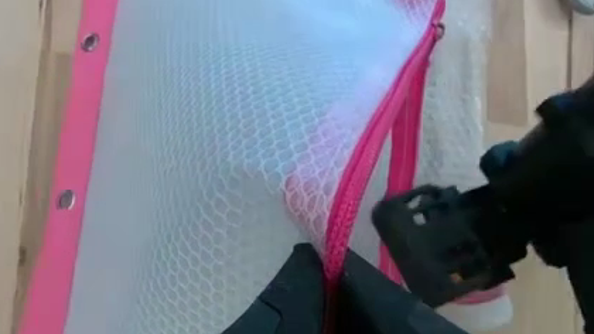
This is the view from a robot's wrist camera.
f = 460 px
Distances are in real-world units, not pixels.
What's the as-the-crow-flies distance from pixel <498, 45> to pixel <67, 177>?

37.8 cm.

From where the camera sits, does pixel <514, 79> lie nearer than pixel <67, 177>? True or false?

False.

Is pixel <126, 14> farther from the camera than pixel <577, 14>, or is it the other way around?

Pixel <577, 14>.

farther from camera: pixel <85, 38> or pixel <525, 262>?

Pixel <525, 262>.

I want to know how far pixel <498, 45> is from the camera.

42.9 cm.

Pixel <126, 14> and pixel <85, 38>: distance?

3.2 cm.

